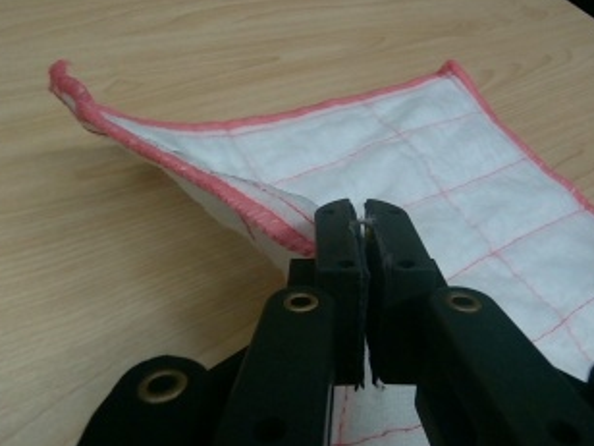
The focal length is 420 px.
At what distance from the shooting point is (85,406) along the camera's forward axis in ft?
0.472

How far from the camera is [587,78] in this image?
354mm

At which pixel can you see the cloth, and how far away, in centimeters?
(448, 172), 24.6 centimeters

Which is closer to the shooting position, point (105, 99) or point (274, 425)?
point (274, 425)

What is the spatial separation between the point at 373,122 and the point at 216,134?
0.098 meters

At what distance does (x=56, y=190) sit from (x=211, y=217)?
0.069 meters

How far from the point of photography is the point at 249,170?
0.216m

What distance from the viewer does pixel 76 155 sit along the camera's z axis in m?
0.206

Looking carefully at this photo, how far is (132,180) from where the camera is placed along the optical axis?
202 mm

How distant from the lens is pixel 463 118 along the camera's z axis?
278 millimetres

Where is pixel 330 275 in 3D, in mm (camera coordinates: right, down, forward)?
(6, 10, 79)

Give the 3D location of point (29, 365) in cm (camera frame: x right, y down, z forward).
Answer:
(-9.3, 5.0, 14.8)

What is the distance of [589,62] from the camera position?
0.372 metres

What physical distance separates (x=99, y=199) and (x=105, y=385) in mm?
84

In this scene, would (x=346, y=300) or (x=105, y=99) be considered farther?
(x=105, y=99)

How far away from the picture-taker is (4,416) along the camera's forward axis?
13.9 centimetres

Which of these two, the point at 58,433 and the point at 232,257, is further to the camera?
the point at 232,257

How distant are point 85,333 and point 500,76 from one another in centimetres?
33.5
